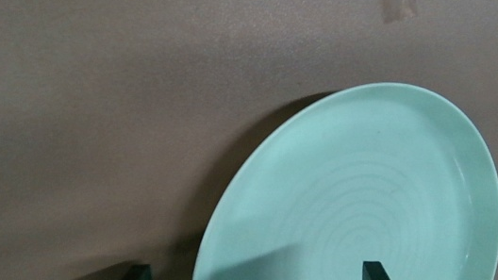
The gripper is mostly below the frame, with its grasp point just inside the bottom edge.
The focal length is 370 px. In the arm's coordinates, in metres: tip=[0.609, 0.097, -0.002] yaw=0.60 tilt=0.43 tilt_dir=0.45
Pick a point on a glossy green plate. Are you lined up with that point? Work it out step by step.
Glossy green plate: pixel (378, 173)
Going straight down, the gripper lands at: (255, 267)
Error right in the picture ~ 0.070 m
Error up in the picture ~ 0.035 m
Picture right, in the arm's axes = (cos(yaw), sin(yaw)) = (cos(0.60), sin(0.60)) = (0.825, 0.565)
Picture up, in the arm's axes = (-sin(yaw), cos(yaw)) = (-0.565, 0.825)
Move = error right * picture right + error up * picture up = 0.070 * (0.825, 0.565) + 0.035 * (-0.565, 0.825) = (0.038, 0.068) m
New position = tip + move = (0.609, 0.097) + (0.038, 0.068) = (0.647, 0.165) m
Distance to move = sqrt(0.038**2 + 0.068**2) = 0.078 m
Lined up (within 0.02 m)? 0.078 >= 0.02, so no
